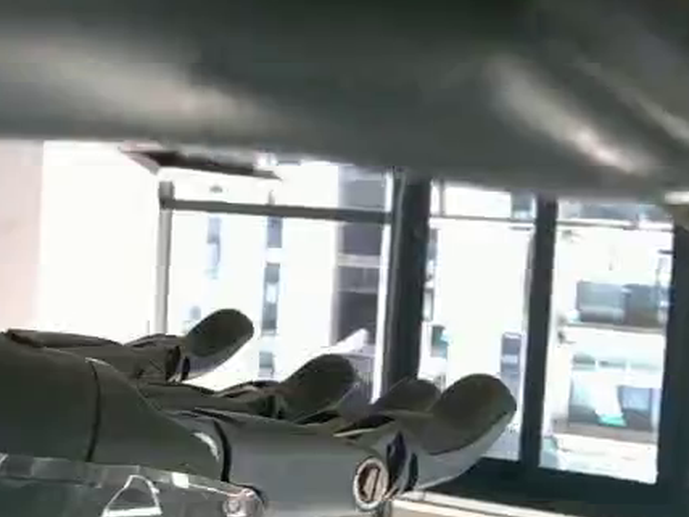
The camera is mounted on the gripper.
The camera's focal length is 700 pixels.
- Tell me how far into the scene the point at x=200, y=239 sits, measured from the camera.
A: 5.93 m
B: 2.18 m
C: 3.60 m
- C
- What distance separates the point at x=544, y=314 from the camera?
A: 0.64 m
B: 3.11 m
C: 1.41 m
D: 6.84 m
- B
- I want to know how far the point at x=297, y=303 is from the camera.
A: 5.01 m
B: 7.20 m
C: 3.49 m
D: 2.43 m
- C
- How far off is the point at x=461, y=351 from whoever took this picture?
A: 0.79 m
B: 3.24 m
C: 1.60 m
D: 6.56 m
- B
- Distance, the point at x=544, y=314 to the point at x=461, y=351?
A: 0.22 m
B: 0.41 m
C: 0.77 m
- B
